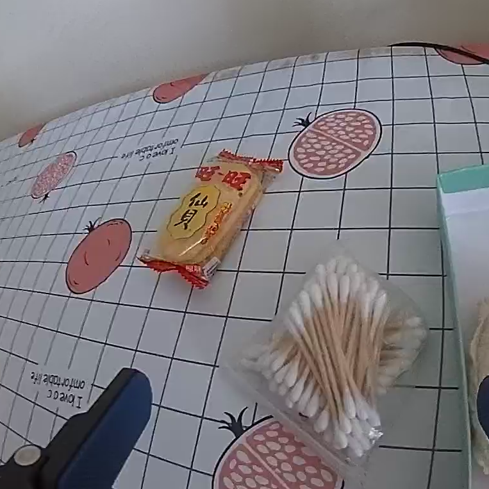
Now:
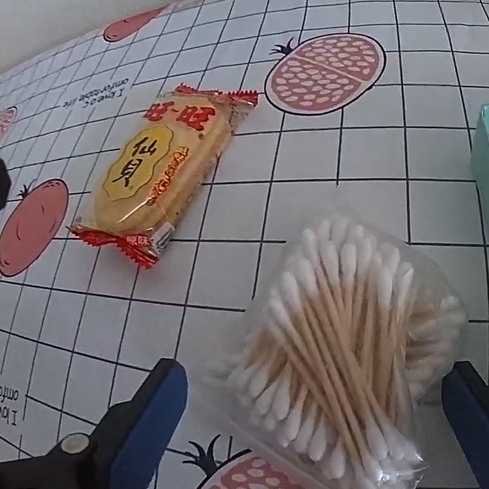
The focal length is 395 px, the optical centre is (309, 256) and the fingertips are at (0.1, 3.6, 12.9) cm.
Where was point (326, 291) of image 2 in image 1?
[328, 307]
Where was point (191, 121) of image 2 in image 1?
[233, 183]
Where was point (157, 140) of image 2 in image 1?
[208, 196]
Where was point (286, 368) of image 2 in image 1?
[297, 354]
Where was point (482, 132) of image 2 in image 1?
[438, 194]
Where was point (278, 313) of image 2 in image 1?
[296, 318]
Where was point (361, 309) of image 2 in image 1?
[350, 320]
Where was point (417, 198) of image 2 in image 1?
[396, 242]
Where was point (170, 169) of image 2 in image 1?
[218, 218]
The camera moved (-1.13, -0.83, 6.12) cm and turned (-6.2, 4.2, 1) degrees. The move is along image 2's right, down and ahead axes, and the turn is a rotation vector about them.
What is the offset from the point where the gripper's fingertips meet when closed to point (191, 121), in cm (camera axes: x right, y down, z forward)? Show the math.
Same point in image 1: (233, 183)
Lens distortion: too large to triangulate
Estimated depth ≈ 16.2 cm
Right of the camera ≈ -5.2 cm
Down from the camera ≈ -6.0 cm
From the fingertips = (right, down, depth) - fingertips = (-5.2, -6.0, 16.2) - (0.1, 3.6, 12.9) = (-5.3, -9.6, 3.3) cm
Between the fingers? no
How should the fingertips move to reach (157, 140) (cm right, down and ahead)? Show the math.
Same point in image 1: (208, 196)
Lens distortion: too large to triangulate
Estimated depth ≈ 16.0 cm
Right of the camera ≈ -6.7 cm
Down from the camera ≈ -5.1 cm
From the fingertips = (right, down, depth) - fingertips = (-6.7, -5.1, 16.0) - (0.1, 3.6, 12.9) = (-6.8, -8.7, 3.1) cm
Between the fingers? no
